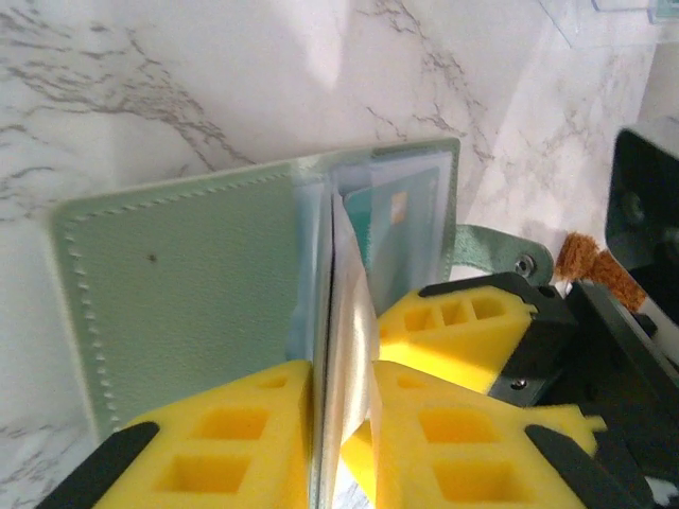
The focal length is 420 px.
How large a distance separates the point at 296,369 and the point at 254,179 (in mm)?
51

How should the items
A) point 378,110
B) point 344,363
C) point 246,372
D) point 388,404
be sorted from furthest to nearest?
point 378,110, point 246,372, point 344,363, point 388,404

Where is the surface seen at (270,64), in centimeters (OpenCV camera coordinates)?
(-1.7, -4.8, 10.5)

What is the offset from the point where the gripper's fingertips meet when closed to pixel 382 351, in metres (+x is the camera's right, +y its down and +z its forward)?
(0.013, 0.002, 0.040)

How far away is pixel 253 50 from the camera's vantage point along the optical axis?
0.331ft

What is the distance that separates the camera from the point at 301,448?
0.073m

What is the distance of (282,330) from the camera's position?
12.7cm

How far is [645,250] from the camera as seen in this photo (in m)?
0.115

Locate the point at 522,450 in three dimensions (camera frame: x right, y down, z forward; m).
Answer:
(0.025, 0.027, 0.057)

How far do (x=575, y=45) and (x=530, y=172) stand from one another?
0.095 metres

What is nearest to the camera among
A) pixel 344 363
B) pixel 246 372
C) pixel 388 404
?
pixel 388 404

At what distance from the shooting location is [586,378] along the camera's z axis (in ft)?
0.438

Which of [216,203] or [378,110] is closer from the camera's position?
[216,203]

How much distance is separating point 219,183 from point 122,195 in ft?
0.074

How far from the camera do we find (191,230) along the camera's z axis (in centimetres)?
9.7

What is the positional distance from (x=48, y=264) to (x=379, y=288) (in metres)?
0.103

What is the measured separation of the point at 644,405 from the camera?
10.9 cm

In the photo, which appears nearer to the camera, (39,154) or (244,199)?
(39,154)

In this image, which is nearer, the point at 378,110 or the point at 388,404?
the point at 388,404

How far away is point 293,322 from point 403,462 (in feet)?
0.260

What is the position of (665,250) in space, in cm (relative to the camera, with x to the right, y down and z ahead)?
(8.6, 0.0, 10.7)

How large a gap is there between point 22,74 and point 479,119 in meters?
0.181

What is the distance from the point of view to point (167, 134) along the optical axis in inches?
3.56

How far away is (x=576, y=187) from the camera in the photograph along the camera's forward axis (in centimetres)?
37.7

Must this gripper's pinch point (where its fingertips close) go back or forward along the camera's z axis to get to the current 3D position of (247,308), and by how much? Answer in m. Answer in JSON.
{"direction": "forward", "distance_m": 0.020}

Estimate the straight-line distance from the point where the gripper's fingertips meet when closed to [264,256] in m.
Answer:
0.041

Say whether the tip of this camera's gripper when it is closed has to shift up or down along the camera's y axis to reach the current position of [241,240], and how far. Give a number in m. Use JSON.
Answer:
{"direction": "up", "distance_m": 0.033}
